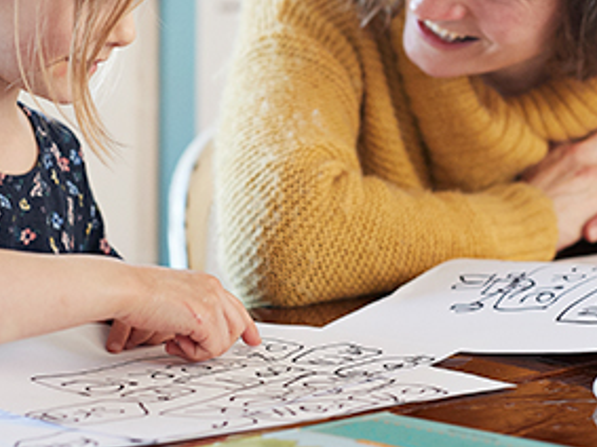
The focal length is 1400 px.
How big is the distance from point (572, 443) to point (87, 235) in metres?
0.64

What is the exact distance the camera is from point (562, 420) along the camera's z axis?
0.74 m

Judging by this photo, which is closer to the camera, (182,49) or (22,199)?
(22,199)

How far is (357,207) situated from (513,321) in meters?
0.28

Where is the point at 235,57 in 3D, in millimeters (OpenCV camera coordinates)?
(-65, -171, 1450)

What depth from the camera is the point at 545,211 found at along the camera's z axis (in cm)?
138

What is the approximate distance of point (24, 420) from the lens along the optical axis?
748 mm

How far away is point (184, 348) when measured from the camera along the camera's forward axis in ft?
2.96

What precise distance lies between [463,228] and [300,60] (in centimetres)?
25

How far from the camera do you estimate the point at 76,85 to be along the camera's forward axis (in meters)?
1.03

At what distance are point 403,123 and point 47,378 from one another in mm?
770

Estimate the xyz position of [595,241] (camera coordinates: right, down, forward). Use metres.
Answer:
(0.31, 0.02, 1.43)

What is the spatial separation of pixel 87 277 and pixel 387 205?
442 millimetres

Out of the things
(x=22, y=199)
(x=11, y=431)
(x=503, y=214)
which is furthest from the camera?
(x=503, y=214)

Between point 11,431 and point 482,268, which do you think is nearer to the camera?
point 11,431

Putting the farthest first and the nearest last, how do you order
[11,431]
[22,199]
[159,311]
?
1. [22,199]
2. [159,311]
3. [11,431]

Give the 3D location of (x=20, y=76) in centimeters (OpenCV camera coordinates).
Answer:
(-20, -11, 104)

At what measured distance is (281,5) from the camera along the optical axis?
57.2 inches

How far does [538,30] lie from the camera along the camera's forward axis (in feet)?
4.66

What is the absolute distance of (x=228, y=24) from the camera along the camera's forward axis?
273 centimetres

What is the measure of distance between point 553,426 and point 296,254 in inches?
19.8

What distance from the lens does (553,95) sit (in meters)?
1.52

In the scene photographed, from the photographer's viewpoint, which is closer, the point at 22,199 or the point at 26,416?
the point at 26,416
